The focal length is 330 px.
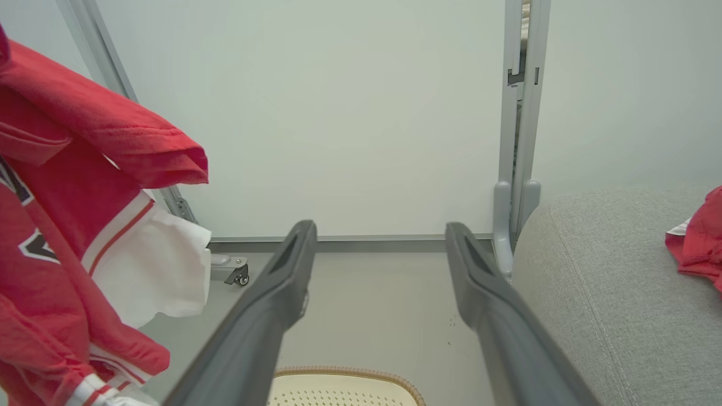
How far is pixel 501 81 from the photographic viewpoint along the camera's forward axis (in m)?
0.70

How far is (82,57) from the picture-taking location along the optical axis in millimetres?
770

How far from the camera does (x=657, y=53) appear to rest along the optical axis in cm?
61.2

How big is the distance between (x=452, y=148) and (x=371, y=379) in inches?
21.51

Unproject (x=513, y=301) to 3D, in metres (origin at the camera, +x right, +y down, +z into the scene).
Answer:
(0.036, 0.023, 0.076)

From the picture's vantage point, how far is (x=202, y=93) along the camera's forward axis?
864 millimetres

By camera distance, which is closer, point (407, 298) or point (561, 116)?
point (561, 116)

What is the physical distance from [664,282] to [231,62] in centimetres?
90.8

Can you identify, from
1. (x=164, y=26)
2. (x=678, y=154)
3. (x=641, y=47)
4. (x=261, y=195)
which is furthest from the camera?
(x=261, y=195)

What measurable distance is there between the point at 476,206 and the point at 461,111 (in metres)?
0.26

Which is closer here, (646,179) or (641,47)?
(641,47)

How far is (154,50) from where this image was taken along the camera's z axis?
0.83 m

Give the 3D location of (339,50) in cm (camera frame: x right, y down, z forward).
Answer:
(-4.8, -34.7, 74.1)

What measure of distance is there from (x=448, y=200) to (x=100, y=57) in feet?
3.17

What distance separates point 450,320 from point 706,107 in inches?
27.91

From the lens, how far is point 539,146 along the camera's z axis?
75.0cm

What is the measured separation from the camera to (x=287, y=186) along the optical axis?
95.6cm

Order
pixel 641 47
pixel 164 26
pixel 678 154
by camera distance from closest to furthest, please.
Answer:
pixel 641 47 < pixel 678 154 < pixel 164 26

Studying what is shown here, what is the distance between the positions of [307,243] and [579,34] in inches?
30.70

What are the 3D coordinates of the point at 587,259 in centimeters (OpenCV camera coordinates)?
(28.3, 7.0, 39.6)

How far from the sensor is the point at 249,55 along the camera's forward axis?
31.10 inches

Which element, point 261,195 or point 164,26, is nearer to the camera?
point 164,26

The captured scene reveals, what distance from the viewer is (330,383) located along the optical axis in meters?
0.54
